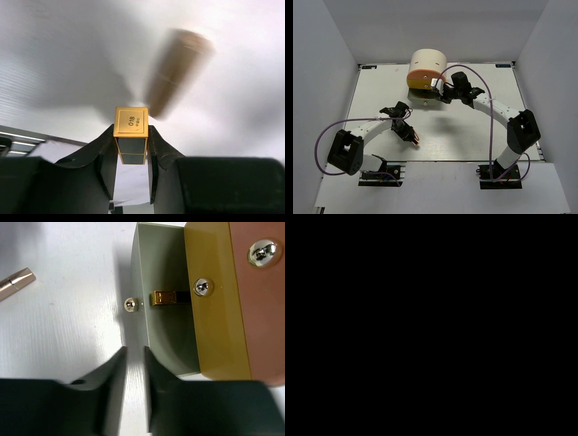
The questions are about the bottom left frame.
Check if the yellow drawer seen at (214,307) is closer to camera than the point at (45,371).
yep

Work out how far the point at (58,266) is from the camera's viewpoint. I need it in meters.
0.292 meters

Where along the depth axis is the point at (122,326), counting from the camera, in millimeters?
309 millimeters

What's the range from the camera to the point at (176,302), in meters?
0.293 meters

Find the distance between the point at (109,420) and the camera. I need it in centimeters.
6.9 centimeters

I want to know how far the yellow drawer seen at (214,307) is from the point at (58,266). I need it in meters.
0.256 meters

